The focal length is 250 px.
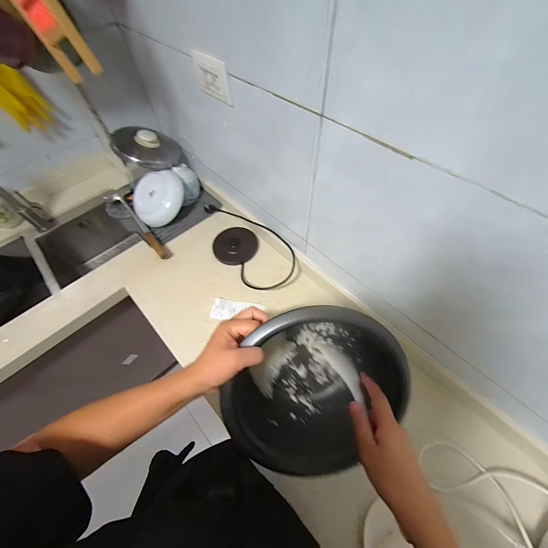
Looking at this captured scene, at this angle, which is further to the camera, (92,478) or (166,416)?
(92,478)

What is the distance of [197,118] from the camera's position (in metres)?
0.756

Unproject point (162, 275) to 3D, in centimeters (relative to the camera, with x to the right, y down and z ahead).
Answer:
(-32.0, 0.5, 70.9)

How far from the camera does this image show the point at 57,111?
0.835 meters

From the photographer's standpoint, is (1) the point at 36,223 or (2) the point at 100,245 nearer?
(1) the point at 36,223

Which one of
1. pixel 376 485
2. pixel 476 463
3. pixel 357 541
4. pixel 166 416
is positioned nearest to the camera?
pixel 376 485

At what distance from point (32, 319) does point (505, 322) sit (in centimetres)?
106.2

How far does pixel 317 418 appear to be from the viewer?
0.420 m

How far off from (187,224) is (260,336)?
25.39 inches

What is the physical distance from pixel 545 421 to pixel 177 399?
588 mm

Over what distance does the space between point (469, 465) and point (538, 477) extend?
105 millimetres

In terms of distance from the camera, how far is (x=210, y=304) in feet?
2.192

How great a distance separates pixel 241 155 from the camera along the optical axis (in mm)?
753

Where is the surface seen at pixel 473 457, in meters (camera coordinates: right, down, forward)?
(0.385, 0.354, 0.479)

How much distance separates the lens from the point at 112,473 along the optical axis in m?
0.944

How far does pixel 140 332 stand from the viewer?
0.948m

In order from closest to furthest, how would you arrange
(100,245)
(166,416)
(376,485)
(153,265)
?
(376,485)
(166,416)
(153,265)
(100,245)

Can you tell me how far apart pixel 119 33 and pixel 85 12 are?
106 millimetres

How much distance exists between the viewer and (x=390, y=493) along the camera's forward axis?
9.90 inches

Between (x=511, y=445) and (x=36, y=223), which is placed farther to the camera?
(x=36, y=223)

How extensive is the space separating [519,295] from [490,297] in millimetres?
32

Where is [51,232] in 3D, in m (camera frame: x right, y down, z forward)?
(-0.789, -0.146, 0.879)

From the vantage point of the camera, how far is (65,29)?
40.8cm
